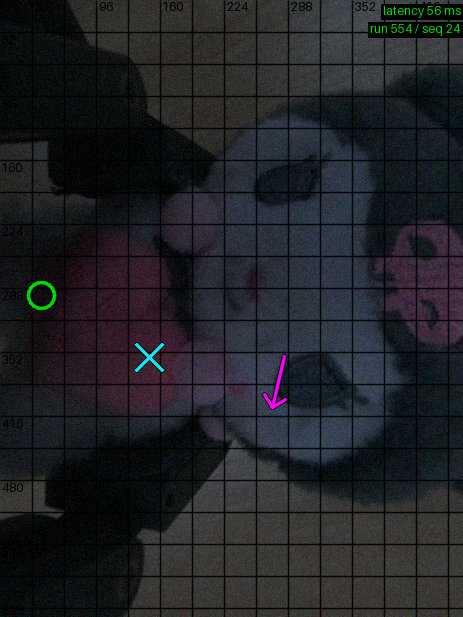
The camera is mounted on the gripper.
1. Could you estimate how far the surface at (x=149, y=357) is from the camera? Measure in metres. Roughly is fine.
The depth of the surface at (x=149, y=357) is 0.07 m.
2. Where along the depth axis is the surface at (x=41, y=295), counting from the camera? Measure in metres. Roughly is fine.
The surface at (x=41, y=295) has a depth from the camera of 0.07 m.
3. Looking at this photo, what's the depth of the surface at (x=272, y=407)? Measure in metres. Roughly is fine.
The image puts the surface at (x=272, y=407) at a depth of 0.07 m.
